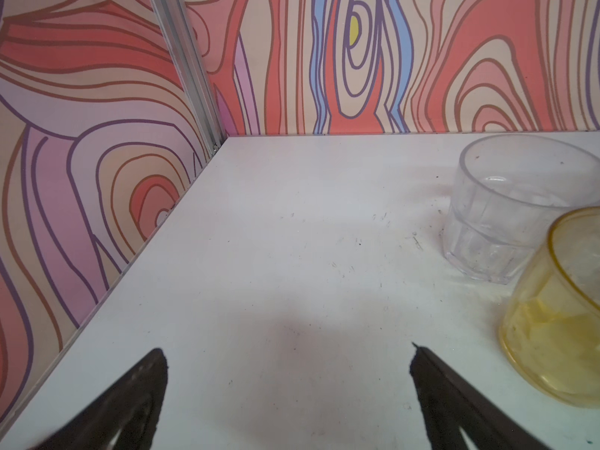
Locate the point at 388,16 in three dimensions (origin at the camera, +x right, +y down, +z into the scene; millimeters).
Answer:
(119, -266, 345)

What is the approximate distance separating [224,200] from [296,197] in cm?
10.1

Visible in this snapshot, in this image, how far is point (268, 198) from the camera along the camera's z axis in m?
0.34

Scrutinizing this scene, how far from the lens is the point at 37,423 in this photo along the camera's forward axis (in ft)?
0.62

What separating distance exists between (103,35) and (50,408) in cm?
36.7

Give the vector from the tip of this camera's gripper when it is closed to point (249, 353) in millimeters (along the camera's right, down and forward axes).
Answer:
(-36, 48, 111)

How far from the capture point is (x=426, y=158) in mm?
353

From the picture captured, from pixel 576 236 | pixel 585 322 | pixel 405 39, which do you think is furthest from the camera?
pixel 405 39

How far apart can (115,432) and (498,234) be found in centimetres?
23.1

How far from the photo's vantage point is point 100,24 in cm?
28.6

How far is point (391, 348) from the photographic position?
0.20 meters

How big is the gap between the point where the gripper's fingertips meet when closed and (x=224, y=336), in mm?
143

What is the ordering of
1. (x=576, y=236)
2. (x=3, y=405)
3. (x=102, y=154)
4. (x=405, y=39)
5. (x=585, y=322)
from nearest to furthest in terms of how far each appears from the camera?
(x=585, y=322), (x=576, y=236), (x=3, y=405), (x=102, y=154), (x=405, y=39)

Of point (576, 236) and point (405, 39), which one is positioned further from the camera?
point (405, 39)

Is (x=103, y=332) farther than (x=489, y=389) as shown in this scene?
Yes

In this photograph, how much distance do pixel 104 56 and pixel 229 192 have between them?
0.21 metres

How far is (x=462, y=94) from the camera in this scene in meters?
0.39

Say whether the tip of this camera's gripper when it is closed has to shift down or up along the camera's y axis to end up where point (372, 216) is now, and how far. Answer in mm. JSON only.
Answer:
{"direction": "up", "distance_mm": 58}

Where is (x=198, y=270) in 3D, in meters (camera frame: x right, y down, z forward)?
(-0.110, 0.046, 0.268)

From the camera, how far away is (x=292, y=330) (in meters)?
0.21

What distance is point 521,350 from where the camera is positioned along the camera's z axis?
0.561 feet

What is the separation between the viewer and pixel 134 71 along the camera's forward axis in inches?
13.12

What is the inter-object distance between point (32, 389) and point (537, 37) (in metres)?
0.70

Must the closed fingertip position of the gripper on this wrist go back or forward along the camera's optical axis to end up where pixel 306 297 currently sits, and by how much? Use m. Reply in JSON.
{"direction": "forward", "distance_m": 0.139}

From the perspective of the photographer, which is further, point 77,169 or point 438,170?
point 438,170

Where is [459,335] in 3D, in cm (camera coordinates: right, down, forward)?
(12.1, 7.9, 19.9)

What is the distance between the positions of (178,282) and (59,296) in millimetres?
139
